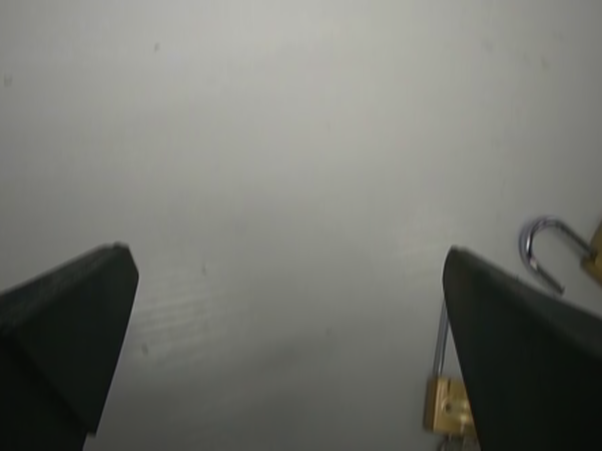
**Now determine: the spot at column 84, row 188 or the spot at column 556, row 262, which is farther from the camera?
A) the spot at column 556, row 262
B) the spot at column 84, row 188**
A)

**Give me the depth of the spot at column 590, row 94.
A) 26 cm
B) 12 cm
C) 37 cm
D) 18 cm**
C)

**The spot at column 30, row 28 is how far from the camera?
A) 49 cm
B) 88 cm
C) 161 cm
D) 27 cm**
D)

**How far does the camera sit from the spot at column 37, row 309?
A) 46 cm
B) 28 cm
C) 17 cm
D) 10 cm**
D)

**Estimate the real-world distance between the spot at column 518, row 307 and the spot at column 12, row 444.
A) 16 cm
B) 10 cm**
B)

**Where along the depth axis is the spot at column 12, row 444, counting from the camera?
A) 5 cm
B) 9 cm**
B)

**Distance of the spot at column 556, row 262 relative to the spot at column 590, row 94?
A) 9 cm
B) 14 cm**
B)

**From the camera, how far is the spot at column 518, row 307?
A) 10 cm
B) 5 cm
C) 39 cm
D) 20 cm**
A)

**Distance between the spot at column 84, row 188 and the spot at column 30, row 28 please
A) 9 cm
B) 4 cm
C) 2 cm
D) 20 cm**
A)

